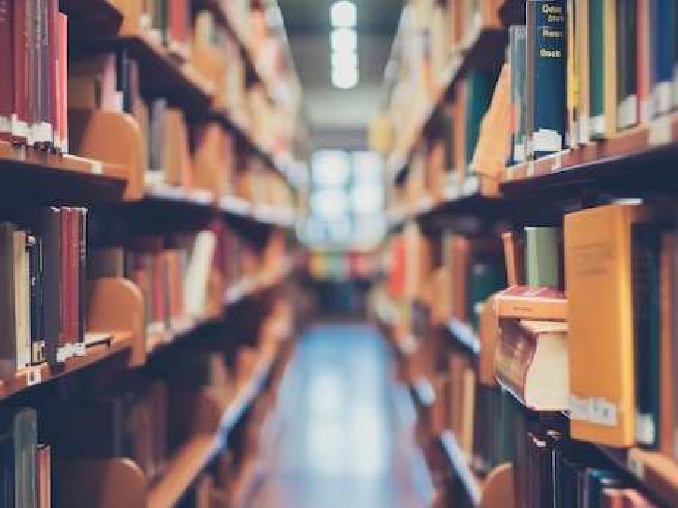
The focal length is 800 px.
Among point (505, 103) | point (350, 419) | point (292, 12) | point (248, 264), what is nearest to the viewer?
point (505, 103)

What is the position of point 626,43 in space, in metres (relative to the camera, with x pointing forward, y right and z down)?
(1.20, 0.43, -0.32)

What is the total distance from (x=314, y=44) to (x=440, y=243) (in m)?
3.97

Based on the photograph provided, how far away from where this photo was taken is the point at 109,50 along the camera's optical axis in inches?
82.2

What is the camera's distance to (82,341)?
1.65m

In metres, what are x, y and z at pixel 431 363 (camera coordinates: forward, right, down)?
(3.57, 0.41, 0.49)

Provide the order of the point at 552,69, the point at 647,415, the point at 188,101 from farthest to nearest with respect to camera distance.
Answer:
the point at 188,101 → the point at 552,69 → the point at 647,415

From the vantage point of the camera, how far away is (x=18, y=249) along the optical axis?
1.41 meters

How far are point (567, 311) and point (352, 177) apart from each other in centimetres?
1041

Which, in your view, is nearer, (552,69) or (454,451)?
(552,69)

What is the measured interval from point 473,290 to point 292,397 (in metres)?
3.52

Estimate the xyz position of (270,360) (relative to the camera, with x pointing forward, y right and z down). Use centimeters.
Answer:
(489, -42, 65)

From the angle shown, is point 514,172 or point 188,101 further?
point 188,101

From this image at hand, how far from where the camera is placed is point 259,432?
4.17 meters

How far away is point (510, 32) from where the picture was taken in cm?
187

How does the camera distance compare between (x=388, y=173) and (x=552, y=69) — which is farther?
(x=388, y=173)

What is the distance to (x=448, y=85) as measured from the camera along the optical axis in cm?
294

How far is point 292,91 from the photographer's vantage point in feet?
24.0

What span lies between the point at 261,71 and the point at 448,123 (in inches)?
81.4

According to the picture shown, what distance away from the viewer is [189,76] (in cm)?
260

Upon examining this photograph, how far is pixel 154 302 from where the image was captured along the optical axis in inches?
90.3

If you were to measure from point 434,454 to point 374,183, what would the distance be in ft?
28.1

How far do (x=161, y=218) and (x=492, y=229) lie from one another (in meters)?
1.30
